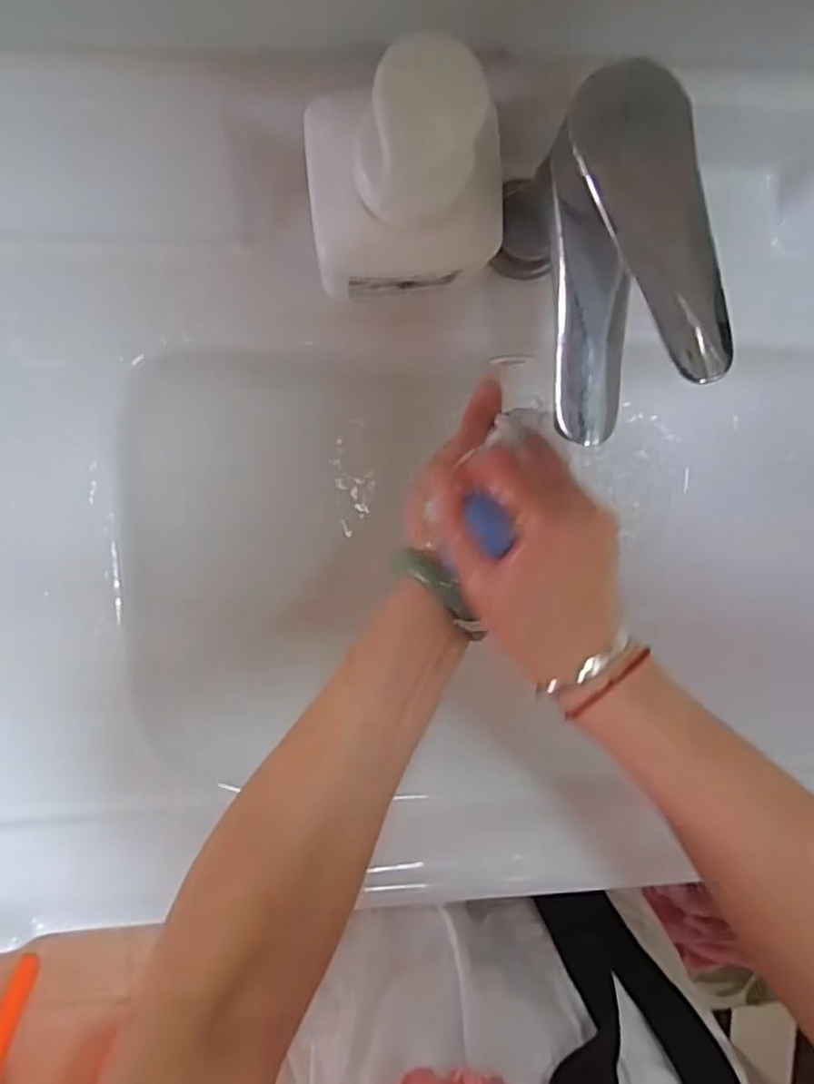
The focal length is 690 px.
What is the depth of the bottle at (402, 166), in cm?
27.5
